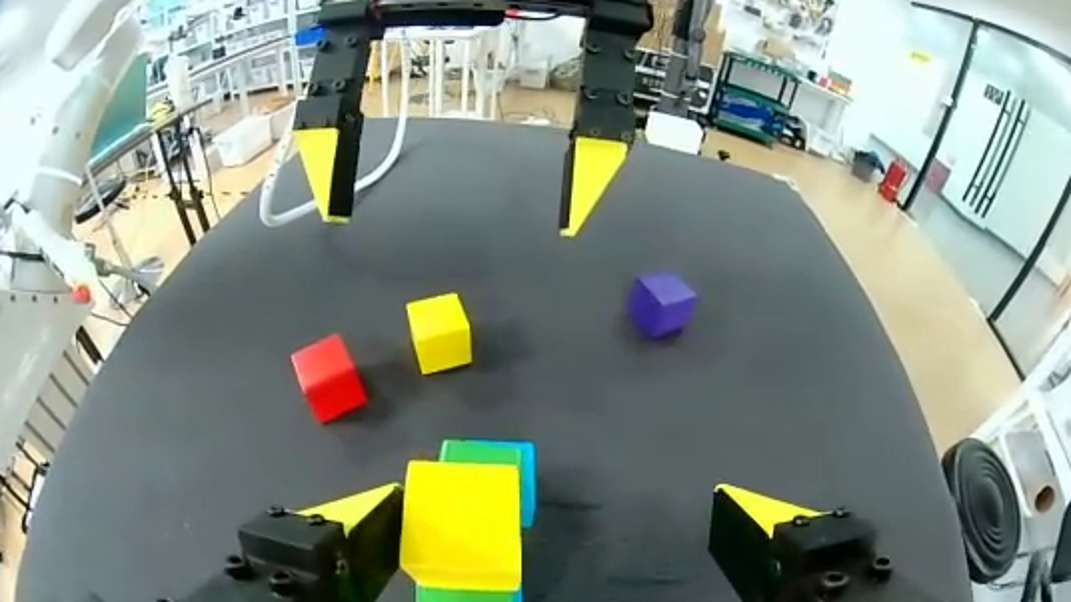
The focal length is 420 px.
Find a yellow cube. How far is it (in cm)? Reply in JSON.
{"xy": [438, 323], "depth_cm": 22.1}
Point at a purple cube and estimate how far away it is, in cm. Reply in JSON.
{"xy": [662, 307], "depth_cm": 25.8}
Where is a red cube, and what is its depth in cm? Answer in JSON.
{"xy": [332, 389], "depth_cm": 19.0}
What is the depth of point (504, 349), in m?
0.25
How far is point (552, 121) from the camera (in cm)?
276.2
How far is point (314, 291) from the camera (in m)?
0.26
